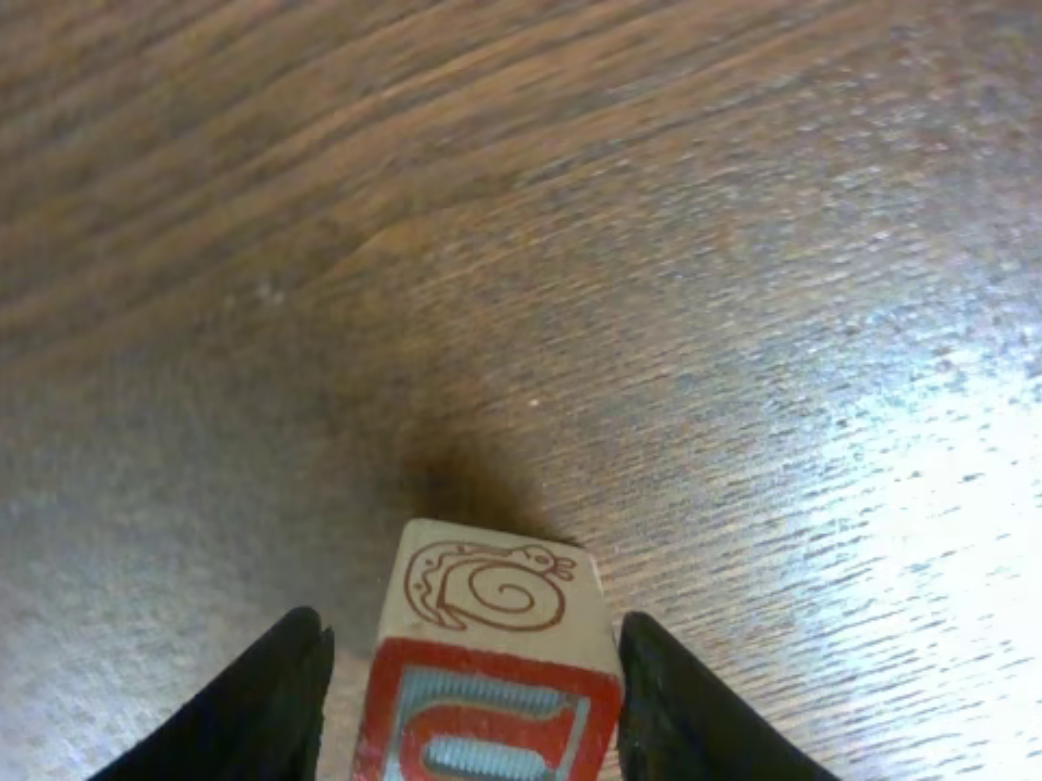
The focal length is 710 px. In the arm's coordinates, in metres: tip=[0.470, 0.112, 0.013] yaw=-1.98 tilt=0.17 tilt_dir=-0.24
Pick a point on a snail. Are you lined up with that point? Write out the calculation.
Snail: at (480, 584)
Going straight down, the gripper lands at: (465, 646)
Offset right in the image ≈ 0.001 m
Offset up in the image ≈ 0.007 m
Image right, in the arm's axes = (cos(yaw), sin(yaw)) = (cos(-1.98), sin(-1.98)) = (-0.398, -0.917)
Image up, in the arm's axes = (-sin(yaw), cos(yaw)) = (0.917, -0.398)
Move = offset right × image right + offset up × image up = 0.001 × (-0.398, -0.917) + 0.007 × (0.917, -0.398) = (0.006, -0.004) m
Target = tip + move = (0.470, 0.112) + (0.006, -0.004) = (0.476, 0.108) m
Length of the move = √(0.006² + (-0.004)²) = 0.007 m
Lined up (within 0.02 m)? 0.007 < 0.02, so yes
